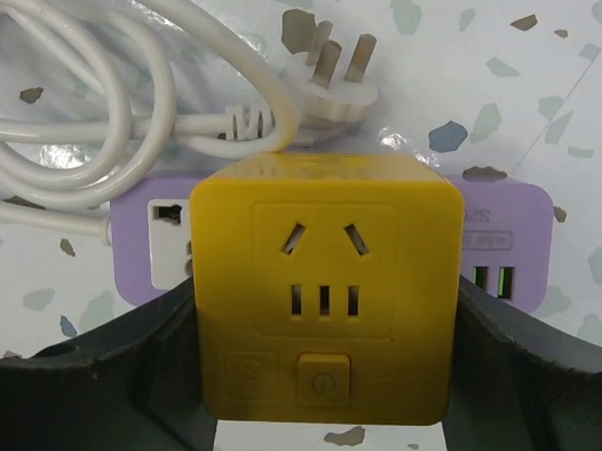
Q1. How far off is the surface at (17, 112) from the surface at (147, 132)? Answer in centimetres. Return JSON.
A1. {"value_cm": 7.5}

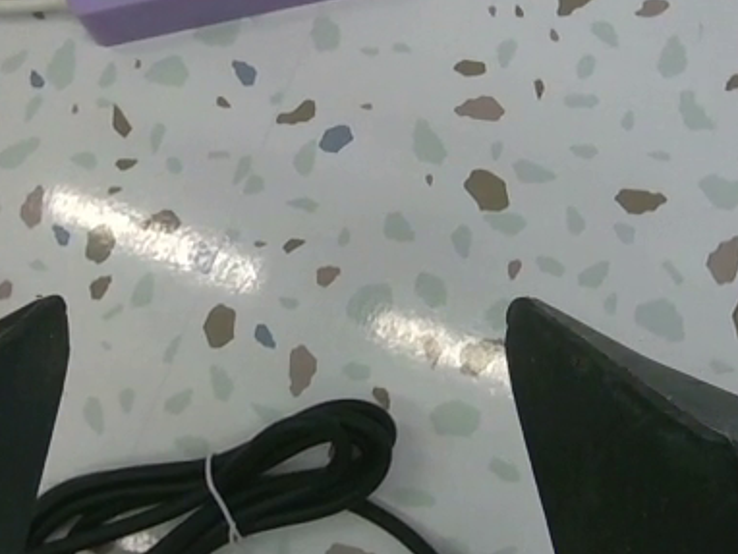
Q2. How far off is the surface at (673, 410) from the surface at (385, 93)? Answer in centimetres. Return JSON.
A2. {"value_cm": 27.2}

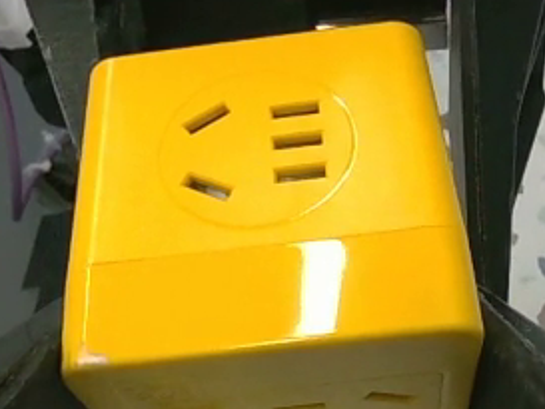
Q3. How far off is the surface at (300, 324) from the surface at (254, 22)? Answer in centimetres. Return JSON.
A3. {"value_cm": 9.7}

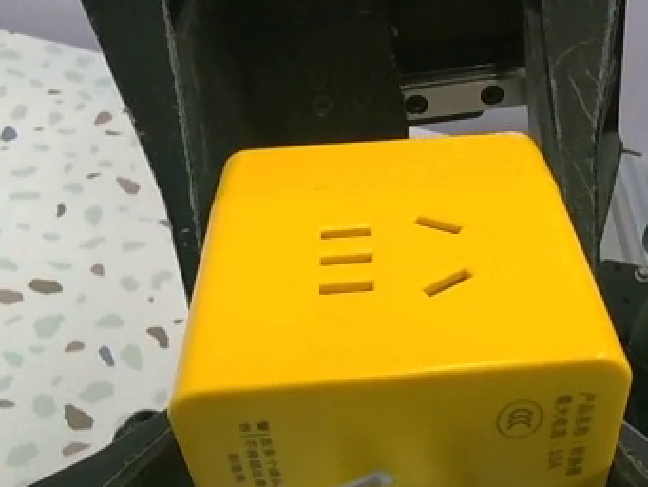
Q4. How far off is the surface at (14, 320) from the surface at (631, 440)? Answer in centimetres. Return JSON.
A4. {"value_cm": 44.0}

